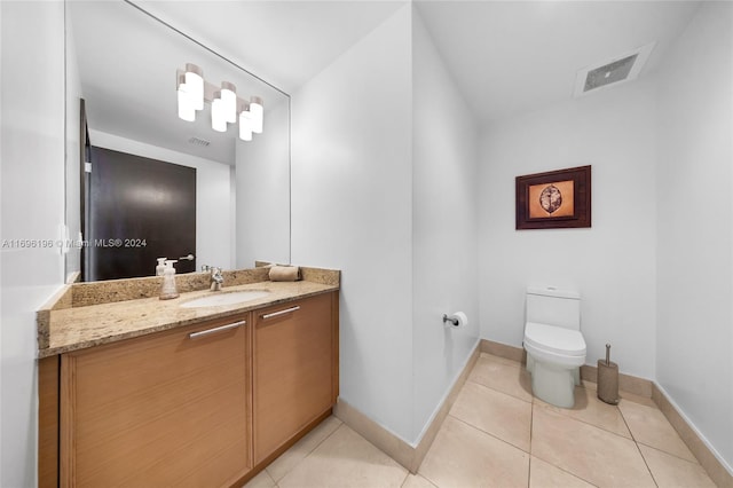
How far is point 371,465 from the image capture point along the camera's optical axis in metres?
1.26

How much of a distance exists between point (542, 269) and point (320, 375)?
2.03 meters

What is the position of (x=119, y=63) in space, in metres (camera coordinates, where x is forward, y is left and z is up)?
(1.28, 1.29, 0.94)

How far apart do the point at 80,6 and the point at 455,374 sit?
2.93 m

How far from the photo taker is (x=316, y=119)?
1.70 metres

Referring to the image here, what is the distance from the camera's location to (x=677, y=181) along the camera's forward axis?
1494 millimetres

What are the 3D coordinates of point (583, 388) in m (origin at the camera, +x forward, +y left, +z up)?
(1.87, -1.66, -1.11)

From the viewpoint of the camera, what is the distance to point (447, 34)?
1427 mm

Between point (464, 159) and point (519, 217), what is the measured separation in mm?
769

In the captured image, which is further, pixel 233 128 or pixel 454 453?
pixel 233 128

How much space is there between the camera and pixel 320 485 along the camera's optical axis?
116 centimetres

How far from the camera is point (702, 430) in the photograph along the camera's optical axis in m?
1.25

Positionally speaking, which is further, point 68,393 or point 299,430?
point 299,430

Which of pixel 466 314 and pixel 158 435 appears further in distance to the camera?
pixel 466 314

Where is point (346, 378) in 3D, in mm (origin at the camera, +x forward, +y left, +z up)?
(1547, 127, -852)

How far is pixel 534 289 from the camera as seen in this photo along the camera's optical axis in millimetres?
2117

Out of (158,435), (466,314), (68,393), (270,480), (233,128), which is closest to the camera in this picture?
(68,393)

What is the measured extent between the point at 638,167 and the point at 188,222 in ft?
10.2

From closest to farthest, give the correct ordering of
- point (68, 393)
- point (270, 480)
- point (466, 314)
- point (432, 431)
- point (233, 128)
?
point (68, 393)
point (270, 480)
point (432, 431)
point (233, 128)
point (466, 314)

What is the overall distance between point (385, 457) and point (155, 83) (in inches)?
95.3

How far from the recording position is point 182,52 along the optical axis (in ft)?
4.52

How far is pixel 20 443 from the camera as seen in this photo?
1.80 ft

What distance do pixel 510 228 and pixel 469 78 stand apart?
134 cm
